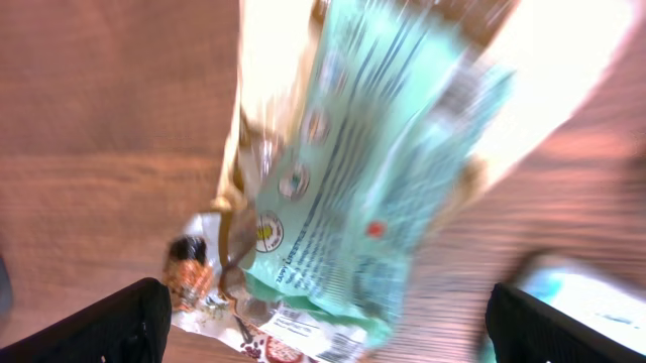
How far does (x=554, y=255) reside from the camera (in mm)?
153

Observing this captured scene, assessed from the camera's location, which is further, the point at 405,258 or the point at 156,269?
the point at 156,269

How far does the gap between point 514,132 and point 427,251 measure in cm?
6.9

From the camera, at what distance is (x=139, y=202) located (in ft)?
0.650

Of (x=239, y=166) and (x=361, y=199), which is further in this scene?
(x=239, y=166)

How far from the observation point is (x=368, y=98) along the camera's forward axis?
113 mm

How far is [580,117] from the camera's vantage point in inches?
5.35

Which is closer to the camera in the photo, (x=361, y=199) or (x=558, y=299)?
(x=361, y=199)

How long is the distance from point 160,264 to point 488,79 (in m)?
0.206

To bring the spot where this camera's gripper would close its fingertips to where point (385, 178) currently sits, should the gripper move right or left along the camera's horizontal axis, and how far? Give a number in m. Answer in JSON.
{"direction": "right", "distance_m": 0.023}

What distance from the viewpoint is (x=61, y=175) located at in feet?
0.676

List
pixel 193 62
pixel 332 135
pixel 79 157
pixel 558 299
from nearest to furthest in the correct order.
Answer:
pixel 332 135, pixel 558 299, pixel 193 62, pixel 79 157

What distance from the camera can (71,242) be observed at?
0.220m

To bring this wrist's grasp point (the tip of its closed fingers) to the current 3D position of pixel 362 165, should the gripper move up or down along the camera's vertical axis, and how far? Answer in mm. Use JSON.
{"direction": "up", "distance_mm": 39}

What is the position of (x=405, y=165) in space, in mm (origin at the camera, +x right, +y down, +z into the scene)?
(29, -6, 118)

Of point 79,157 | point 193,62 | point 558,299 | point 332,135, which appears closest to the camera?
point 332,135

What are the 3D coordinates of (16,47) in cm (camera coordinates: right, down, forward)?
(-17.8, -7.8, 18.9)

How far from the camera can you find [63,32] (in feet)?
0.589

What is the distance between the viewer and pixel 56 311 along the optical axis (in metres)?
0.241

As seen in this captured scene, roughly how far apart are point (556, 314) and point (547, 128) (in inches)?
3.72

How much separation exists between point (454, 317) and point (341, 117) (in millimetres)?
128

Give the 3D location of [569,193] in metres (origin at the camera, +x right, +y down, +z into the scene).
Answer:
(0.109, 0.005, 0.145)

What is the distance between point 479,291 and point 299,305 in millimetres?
104

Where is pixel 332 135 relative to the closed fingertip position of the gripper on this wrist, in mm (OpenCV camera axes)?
(4, -50, 17)

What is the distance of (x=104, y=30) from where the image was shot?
174mm

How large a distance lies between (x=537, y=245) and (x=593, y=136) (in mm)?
54

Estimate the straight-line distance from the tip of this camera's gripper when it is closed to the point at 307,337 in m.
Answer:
0.064
